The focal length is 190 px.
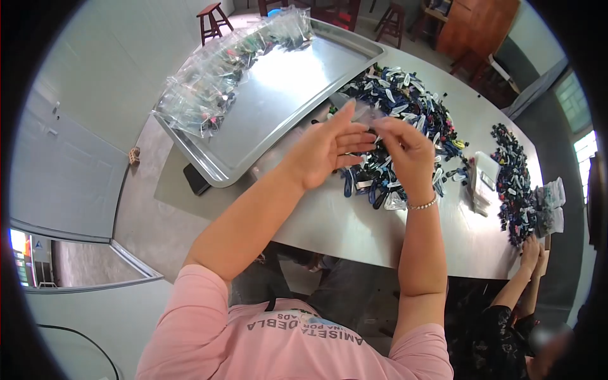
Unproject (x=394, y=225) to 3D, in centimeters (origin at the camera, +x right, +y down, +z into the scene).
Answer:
(17.5, 5.1, 35.9)

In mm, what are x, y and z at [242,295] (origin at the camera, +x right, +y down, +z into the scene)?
(-184, 271, 482)

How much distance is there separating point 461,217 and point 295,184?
1.322 ft

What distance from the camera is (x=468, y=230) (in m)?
0.348

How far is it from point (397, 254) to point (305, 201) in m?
0.218

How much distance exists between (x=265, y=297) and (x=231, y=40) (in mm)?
745

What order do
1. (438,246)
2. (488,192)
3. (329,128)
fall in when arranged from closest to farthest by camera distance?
(329,128)
(438,246)
(488,192)

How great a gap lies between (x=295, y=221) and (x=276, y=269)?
260mm

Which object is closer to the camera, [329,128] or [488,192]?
[329,128]

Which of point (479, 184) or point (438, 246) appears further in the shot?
point (479, 184)

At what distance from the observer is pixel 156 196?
0.371m

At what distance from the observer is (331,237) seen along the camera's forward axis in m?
0.353

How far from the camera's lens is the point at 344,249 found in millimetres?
347

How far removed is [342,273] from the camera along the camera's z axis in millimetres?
508

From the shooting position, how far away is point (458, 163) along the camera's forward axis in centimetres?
38.8

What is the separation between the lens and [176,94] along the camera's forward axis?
32.1 cm

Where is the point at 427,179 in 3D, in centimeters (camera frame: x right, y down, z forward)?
(17.4, -3.0, 24.1)

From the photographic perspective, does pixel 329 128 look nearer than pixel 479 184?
Yes

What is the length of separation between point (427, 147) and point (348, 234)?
0.209m

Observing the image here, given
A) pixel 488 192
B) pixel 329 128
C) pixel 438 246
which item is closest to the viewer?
pixel 329 128

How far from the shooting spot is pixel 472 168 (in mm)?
376

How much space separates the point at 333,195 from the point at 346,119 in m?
0.178

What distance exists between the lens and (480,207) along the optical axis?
0.351 meters
